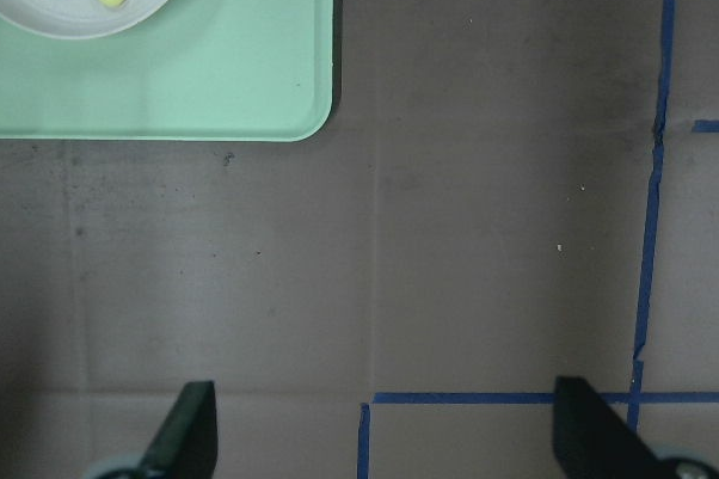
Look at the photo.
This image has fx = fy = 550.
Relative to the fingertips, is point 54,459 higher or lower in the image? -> lower
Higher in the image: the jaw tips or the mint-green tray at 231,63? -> the mint-green tray at 231,63
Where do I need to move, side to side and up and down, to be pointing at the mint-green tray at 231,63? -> 10.1cm to the left, 13.1cm up
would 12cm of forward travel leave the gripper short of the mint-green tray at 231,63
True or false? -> true
